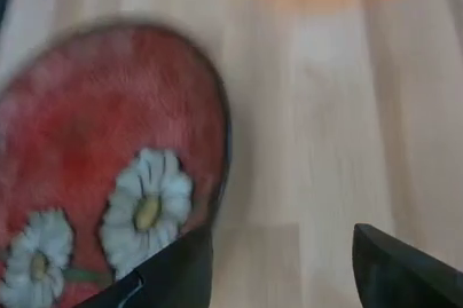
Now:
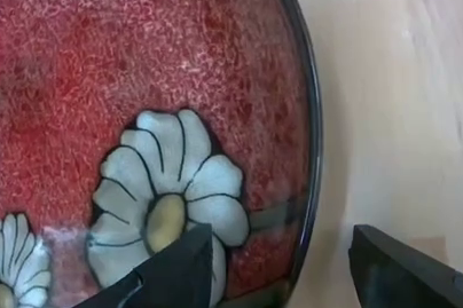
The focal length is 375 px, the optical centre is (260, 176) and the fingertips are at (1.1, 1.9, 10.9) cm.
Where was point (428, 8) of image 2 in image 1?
[310, 81]
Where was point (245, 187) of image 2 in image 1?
[193, 191]
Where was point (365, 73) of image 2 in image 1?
[268, 124]
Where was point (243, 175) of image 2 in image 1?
[193, 185]
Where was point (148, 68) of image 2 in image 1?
[150, 125]
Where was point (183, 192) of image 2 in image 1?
[160, 194]
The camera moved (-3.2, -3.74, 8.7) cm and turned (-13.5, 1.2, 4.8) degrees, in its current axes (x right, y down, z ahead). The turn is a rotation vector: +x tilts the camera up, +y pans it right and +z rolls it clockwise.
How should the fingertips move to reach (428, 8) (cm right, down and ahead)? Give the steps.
In image 1: (310, 81)
Lens distortion: small
With the camera's turn undone = (310, 81) rotated by (13.5, -1.2, -4.8) degrees = (294, -25)
Parallax in x = 294 − 428 = -134 px
Pixels from centre = 294 − 260 = 34 px
Depth = (focal length × move right − pixels from centre × move ahead) ÷ parallax = (375 × (-3.2) − 34 × 8.7) ÷ (-134) = (-1200 − 295.8) ÷ (-134) = -1495.8 ÷ (-134) = 11.2 cm
Right of the camera = (x − centre x) × depth ÷ focal length = (428 − 260) × 11.2 ÷ 375 = 5.0 cm
Down from the camera = (y − centre y) × depth ÷ focal length = (8 − 176) × 11.2 ÷ 375 = -5.0 cm
Offset = (right, down, depth) − fingertips = (5.0, -5.0, 11.2) − (1.1, 1.9, 10.9) = (3.9, -6.9, 0.3) cm
Between the fingers? no
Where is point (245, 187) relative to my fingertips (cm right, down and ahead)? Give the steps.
In image 1: (193, 191)
Lens distortion: small
With the camera's turn undone = (193, 191) rotated by (13.5, -1.2, -4.8) degrees = (181, 108)
Parallax in y = 108 − 187 = -79 px
Pixels from centre = 108 − 176 = -68 px
Depth = (focal length × move down − pixels from centre × move ahead) ÷ parallax = (375 × (-3.74) − (-68) × 8.7) ÷ (-79) = (-1402.5 − (-591.6)) ÷ (-79) = -810.9 ÷ (-79) = 10.3 cm
Right of the camera = (x − centre x) × depth ÷ focal length = (245 − 260) × 10.3 ÷ 375 = -0.4 cm
Down from the camera = (y − centre y) × depth ÷ focal length = (187 − 176) × 10.3 ÷ 375 = 0.3 cm
Offset = (right, down, depth) − fingertips = (-0.4, 0.3, 10.3) − (1.1, 1.9, 10.9) = (-1.5, -1.6, -0.6) cm
Between the fingers? maybe
